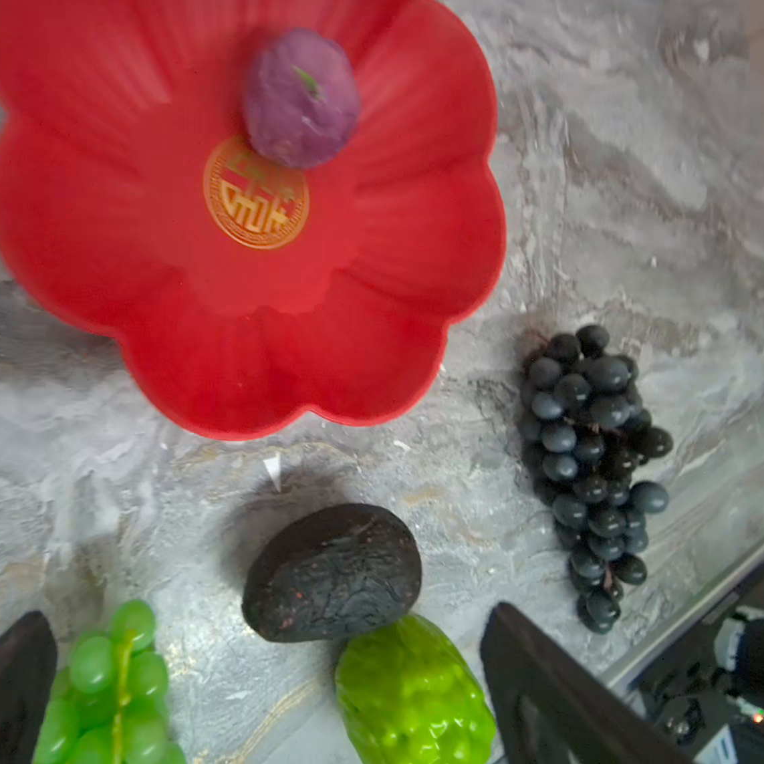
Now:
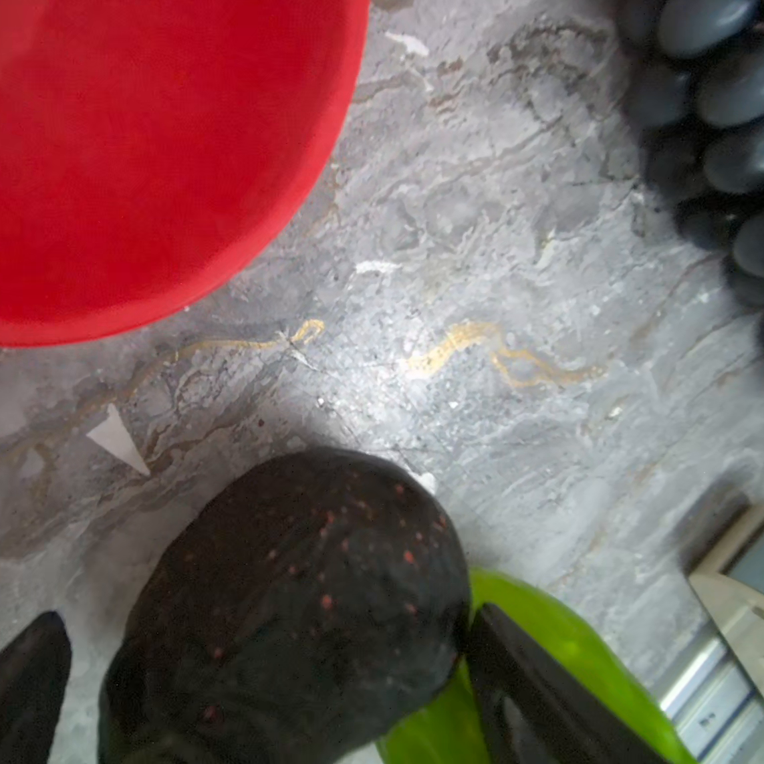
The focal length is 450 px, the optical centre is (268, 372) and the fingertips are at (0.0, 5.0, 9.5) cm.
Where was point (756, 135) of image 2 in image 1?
[560, 458]
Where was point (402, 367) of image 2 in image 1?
[399, 496]
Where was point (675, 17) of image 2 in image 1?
[538, 402]
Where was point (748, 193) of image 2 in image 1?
[558, 482]
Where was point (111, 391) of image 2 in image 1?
[280, 446]
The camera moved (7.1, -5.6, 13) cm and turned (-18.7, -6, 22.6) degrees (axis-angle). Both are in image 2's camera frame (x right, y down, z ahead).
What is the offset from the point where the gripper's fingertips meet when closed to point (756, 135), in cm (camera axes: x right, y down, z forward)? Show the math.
Same point in image 1: (560, 458)
Lens distortion: small
With the camera's turn undone = (560, 458) rotated by (18.7, 6, -22.6) degrees = (625, 171)
Parallax in x = 625 - 756 = -131 px
Pixels from centre = 625 - 268 = 357 px
Depth = (focal length · move right - pixels from centre · move ahead) / parallax = (450 · 7.1 - 357 · 13) / (-131) = (3195 - 4641) / (-131) = -1446 / (-131) = 11.0 cm
Right of the camera ≈ 12.0 cm
Down from the camera ≈ -5.5 cm
From the fingertips = (right, down, depth) - fingertips = (12.0, -5.5, 11.0) - (0.0, 5.0, 9.5) = (12.0, -10.5, 1.5) cm
Between the fingers? no
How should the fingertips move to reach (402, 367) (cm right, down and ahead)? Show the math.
Same point in image 1: (399, 496)
Lens distortion: small, but non-square pixels can throw off triangulation
Depth by eye ≈ 13.3 cm
Right of the camera = (x - centre x) · depth / focal length = (402 - 268) · 13.3 / 450 = 4.0 cm
Down from the camera = (y - centre y) · depth / focal length = (367 - 372) · 13.3 / 450 = -0.1 cm
From the fingertips = (right, down, depth) - fingertips = (4.0, -0.1, 13.3) - (0.0, 5.0, 9.5) = (4.0, -5.1, 3.8) cm
Between the fingers? no
